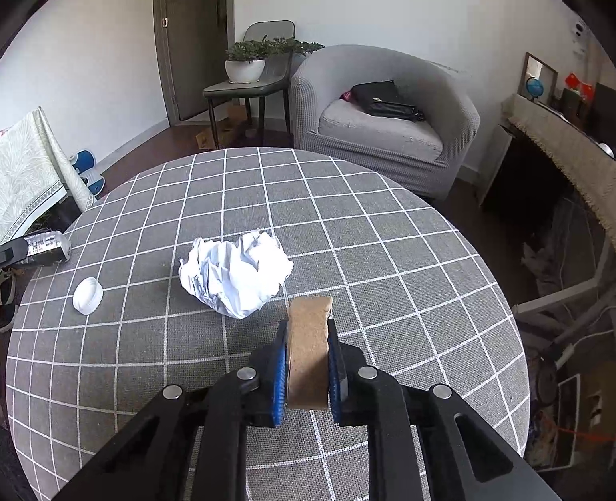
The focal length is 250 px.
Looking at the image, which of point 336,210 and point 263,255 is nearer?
point 263,255

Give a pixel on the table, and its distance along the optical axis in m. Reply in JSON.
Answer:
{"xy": [387, 241], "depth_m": 0.192}

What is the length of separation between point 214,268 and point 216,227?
0.078 m

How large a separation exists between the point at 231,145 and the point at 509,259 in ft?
5.730

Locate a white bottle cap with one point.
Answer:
(88, 295)

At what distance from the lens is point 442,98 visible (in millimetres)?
781

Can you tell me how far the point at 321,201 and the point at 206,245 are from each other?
117 millimetres

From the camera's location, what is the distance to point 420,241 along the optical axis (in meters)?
0.193

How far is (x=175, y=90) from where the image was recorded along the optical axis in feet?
5.626

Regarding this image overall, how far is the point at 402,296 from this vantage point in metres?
0.157

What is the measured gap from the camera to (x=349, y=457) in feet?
0.296

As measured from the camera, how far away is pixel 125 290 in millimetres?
150

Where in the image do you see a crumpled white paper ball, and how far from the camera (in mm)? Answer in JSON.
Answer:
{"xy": [235, 277], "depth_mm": 122}

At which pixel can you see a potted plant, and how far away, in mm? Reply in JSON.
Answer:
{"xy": [247, 65], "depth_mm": 996}

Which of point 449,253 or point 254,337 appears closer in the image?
point 254,337

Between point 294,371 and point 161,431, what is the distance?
0.056 m

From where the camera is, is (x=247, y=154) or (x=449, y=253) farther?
(x=247, y=154)

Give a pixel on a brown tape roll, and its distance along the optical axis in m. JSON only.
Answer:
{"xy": [309, 345], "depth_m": 0.095}

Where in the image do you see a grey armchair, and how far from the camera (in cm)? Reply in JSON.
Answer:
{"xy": [387, 125], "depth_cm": 82.1}

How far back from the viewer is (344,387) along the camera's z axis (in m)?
0.069

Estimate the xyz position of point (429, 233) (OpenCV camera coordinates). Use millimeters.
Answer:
(108, -16, 201)

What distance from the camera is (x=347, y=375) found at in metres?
0.075

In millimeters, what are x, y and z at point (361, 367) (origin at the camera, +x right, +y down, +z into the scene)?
(19, 41, 77)
